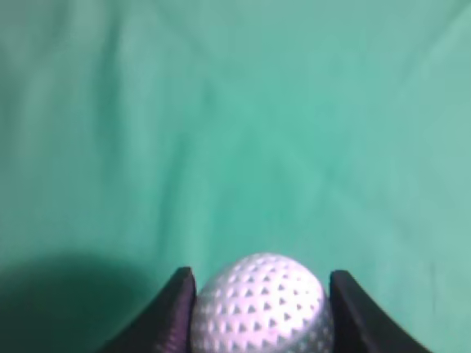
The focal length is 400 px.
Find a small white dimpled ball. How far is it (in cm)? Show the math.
Position in the image: (262, 320)
Opposite edges: (193, 322), (331, 322)
Apparent span = 331 − 193 = 138 px
Actual span ≈ 3.4 cm
Distance from the camera = focal length × actual span ÷ apparent span = 400 × 3.4 ÷ 138 = 9.9 cm
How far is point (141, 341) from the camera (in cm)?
7.9
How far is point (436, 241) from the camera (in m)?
0.232
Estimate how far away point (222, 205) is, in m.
0.239
